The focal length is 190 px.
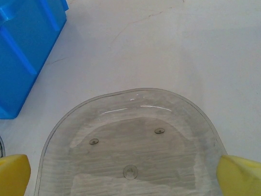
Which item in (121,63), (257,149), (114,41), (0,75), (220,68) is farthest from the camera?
(114,41)

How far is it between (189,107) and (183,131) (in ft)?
0.09

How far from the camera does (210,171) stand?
0.15 meters

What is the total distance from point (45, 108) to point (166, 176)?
0.493ft

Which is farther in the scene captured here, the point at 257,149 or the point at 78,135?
the point at 78,135

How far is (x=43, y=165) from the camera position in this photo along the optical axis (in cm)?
17.2

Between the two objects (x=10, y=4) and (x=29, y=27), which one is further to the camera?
(x=29, y=27)

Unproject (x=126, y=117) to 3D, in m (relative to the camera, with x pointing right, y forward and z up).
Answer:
(-0.004, 0.193, -0.020)

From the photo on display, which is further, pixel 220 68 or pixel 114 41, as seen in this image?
pixel 114 41

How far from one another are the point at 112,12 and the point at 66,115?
0.21m

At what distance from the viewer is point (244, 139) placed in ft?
0.54

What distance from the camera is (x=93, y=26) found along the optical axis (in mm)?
310

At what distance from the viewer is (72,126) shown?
0.20 meters

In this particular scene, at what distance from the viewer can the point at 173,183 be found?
0.15 meters

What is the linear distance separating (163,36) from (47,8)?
0.17 m

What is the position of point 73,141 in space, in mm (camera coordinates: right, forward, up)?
(-57, 184, -43)

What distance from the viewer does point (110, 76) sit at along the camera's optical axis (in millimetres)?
232

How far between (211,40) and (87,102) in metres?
0.17

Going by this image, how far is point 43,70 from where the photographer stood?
25.7 cm

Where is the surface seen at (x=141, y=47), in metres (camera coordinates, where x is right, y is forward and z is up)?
(0.015, 0.258, 0.068)

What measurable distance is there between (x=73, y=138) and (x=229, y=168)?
14.2 centimetres

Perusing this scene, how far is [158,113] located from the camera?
191mm

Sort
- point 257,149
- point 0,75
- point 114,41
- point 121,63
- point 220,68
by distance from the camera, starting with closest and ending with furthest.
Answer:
point 257,149 → point 0,75 → point 220,68 → point 121,63 → point 114,41
